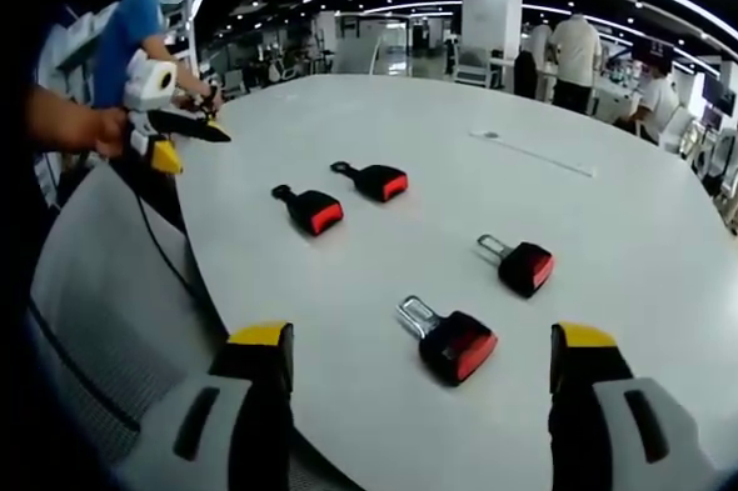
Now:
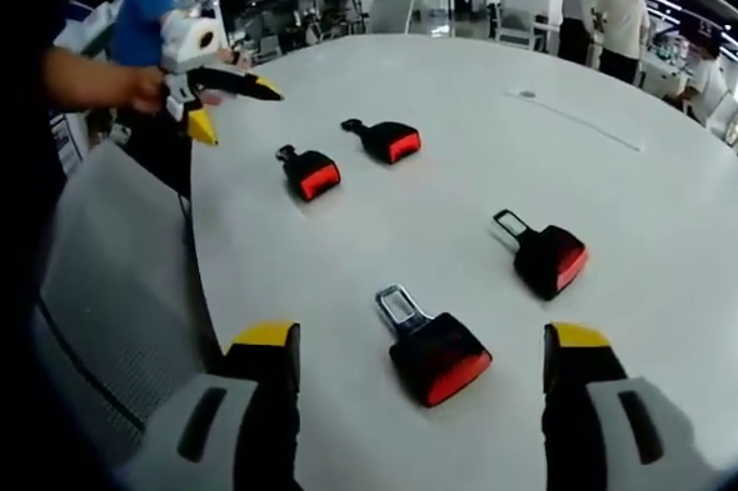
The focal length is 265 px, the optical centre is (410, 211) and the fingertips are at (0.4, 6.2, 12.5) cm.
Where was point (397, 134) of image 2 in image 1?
[387, 176]
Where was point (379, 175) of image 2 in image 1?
[374, 211]
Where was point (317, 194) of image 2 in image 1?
[323, 229]
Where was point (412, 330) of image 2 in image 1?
[432, 327]
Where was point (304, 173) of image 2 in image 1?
[311, 211]
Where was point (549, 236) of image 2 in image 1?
[523, 250]
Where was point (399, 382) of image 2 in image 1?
[426, 368]
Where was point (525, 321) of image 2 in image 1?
[513, 314]
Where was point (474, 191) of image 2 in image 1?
[456, 221]
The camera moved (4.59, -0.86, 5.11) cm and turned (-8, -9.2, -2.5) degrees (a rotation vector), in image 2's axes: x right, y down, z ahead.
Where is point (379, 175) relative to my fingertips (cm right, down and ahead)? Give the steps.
Same point in image 1: (374, 211)
Lens distortion: small
Corrected for the turn = (374, 211) rotated by (8, 9.2, 2.5) degrees = (418, 173)
Disparity in x = 418 - 379 = 39 px
Pixels from centre = 418 - 410 = 8 px
Depth = (focal length * move right - pixels from centre * move ahead) / disparity = (265 * 4.59 - 8 * 5.11) / 39 = (1216.35 - 40.88) / 39 = 1175.47 / 39 = 30.1 cm
Right of the camera = (x - centre x) * depth / focal length = (379 - 410) * 30.1 / 265 = -3.5 cm
Down from the camera = (y - centre y) * depth / focal length = (175 - 211) * 30.1 / 265 = -4.1 cm
Offset = (right, down, depth) - fingertips = (-3.5, -4.1, 30.1) - (0.4, 6.2, 12.5) = (-3.9, -10.3, 17.6) cm
Between the fingers? no
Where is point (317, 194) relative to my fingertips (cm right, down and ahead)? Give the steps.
Same point in image 1: (323, 229)
Lens distortion: small
Corrected for the turn = (323, 229) rotated by (8, 9.2, 2.5) degrees = (368, 189)
Disparity in x = 368 - 317 = 51 px
Pixels from centre = 368 - 410 = -42 px
Depth = (focal length * move right - pixels from centre * move ahead) / disparity = (265 * 4.59 - (-42) * 5.11) / 51 = (1216.35 - (-214.62)) / 51 = 1430.97 / 51 = 28.1 cm
Right of the camera ~ -10.4 cm
Down from the camera ~ -2.0 cm
Offset = (right, down, depth) - fingertips = (-10.4, -2.0, 28.1) - (0.4, 6.2, 12.5) = (-10.8, -8.2, 15.6) cm
Between the fingers? no
